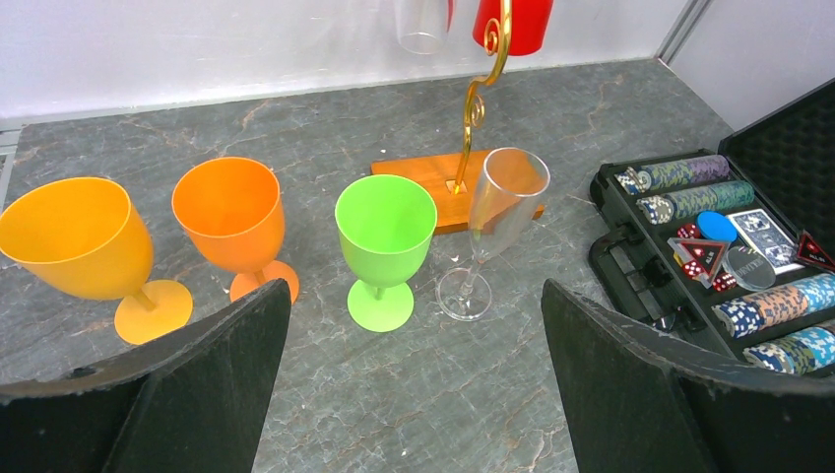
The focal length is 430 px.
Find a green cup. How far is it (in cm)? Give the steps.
Location: (387, 211)
Opposite edges: (340, 241), (422, 263)
Size in the image = sqrt((422 - 340)^2 + (263 - 241)^2) = 85 px
True size: about 7.2 cm
Depth = focal length * true size / size in the image = 430 * 7.2 / 85 = 36.4 cm
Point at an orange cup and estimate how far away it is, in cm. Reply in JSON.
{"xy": [227, 192], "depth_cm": 38.5}
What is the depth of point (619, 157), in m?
0.681
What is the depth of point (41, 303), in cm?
43.8
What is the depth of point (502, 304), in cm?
50.4
